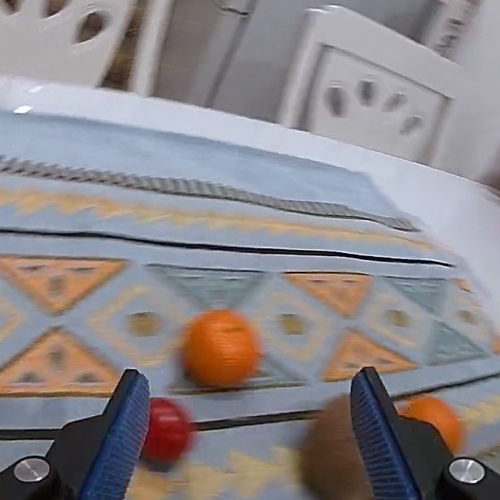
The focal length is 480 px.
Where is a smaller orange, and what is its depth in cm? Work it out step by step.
Pixel: (219, 344)
Opposite edges: (222, 309), (222, 387)
Span in the image = 387 - 309 = 78 px
True span: about 4.1 cm
Distance = focal length * true span / span in the image = 480 * 4.1 / 78 = 25.2 cm
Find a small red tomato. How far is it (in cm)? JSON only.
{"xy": [172, 434], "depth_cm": 19.8}
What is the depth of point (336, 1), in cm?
105.8
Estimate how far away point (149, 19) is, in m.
0.59
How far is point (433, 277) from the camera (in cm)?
43.0
